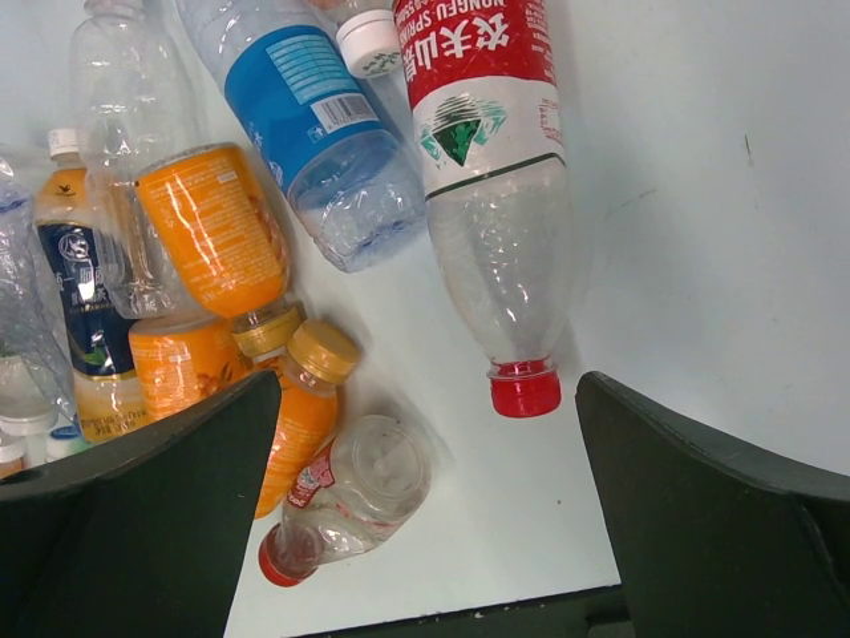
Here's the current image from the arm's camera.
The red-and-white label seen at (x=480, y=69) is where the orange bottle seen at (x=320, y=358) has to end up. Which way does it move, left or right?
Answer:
right
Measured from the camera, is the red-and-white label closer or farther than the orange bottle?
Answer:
closer
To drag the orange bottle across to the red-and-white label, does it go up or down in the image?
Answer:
up
